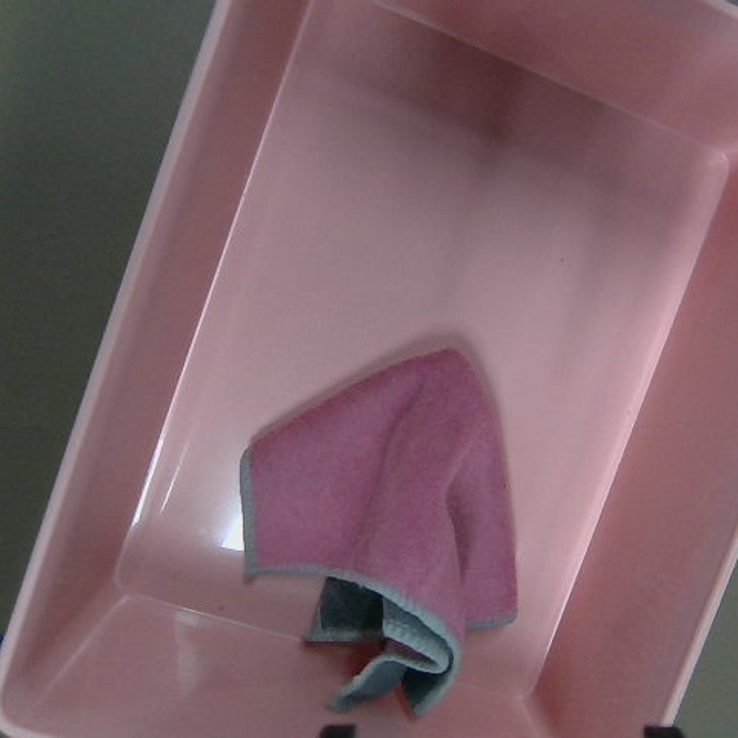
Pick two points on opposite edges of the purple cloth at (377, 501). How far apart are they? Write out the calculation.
True span ≈ 12.7 cm
Opposite edges: (323, 403), (461, 655)
Span in the image = sqrt((461 - 323)^2 + (655 - 403)^2) = 287 px
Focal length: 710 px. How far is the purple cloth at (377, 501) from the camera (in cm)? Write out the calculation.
Distance from the camera = focal length * true span / span in the image = 710 * 12.7 / 287 = 31.4 cm
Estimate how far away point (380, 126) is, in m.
0.329
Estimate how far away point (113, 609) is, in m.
0.320
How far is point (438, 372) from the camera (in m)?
0.334
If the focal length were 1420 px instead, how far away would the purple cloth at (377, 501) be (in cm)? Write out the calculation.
Distance from the camera = focal length * true span / span in the image = 1420 * 12.7 / 287 = 62.8 cm
